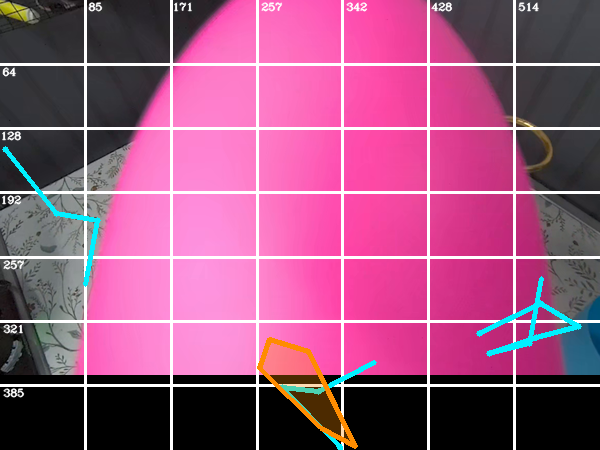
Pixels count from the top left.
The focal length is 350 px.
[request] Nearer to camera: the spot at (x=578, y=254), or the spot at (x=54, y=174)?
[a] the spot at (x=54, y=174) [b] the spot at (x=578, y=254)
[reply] b
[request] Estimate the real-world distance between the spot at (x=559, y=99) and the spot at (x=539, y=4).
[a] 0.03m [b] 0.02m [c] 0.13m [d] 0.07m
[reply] c
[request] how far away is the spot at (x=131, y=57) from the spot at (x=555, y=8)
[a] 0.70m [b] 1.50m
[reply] a
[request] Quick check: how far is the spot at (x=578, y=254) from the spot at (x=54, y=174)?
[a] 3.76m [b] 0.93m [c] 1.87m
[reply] b
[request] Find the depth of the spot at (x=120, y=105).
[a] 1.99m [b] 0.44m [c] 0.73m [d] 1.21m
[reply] c
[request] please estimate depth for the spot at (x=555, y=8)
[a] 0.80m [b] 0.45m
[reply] b
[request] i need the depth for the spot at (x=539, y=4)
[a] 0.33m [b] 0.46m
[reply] b
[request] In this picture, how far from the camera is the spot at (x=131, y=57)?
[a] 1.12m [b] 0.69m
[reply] b
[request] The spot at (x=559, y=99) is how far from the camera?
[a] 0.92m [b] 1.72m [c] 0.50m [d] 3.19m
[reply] c
